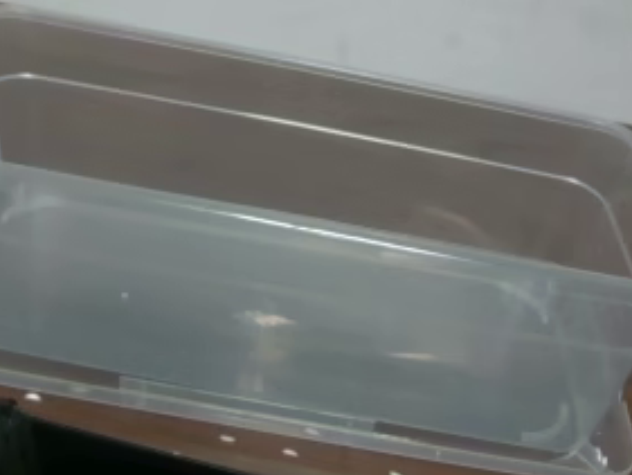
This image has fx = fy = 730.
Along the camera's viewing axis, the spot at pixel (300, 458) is 296 millimeters out.
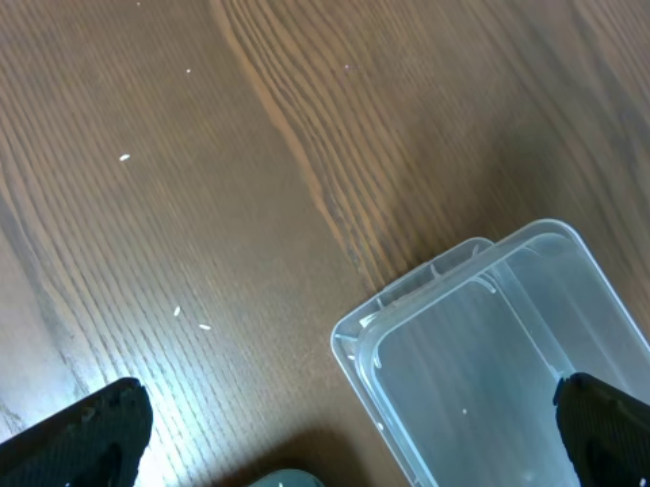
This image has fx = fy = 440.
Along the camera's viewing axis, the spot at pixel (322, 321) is 307 millimeters out.
